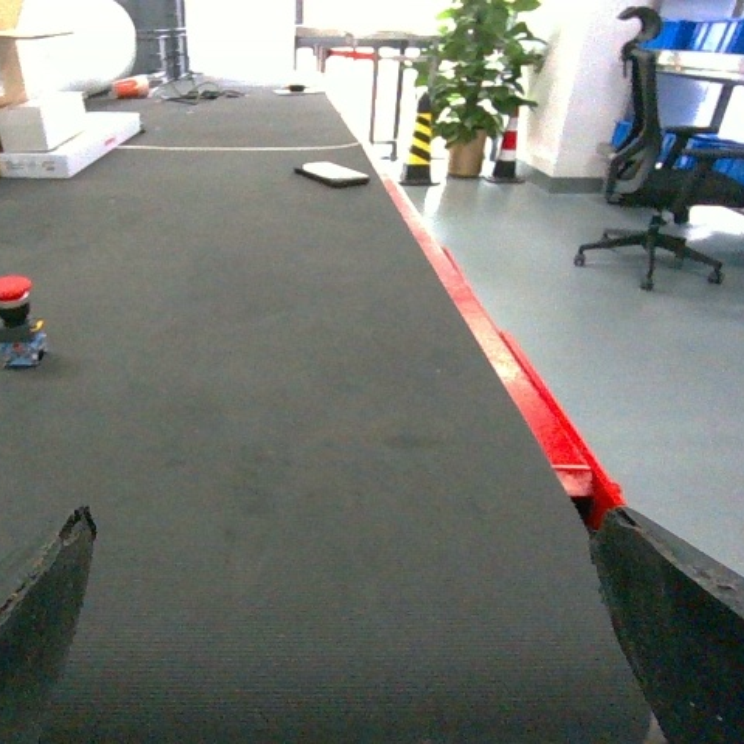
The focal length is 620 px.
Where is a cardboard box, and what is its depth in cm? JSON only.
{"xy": [36, 124], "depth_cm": 120.0}
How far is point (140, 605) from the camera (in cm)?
36.1
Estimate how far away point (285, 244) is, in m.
0.91
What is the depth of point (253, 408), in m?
0.53
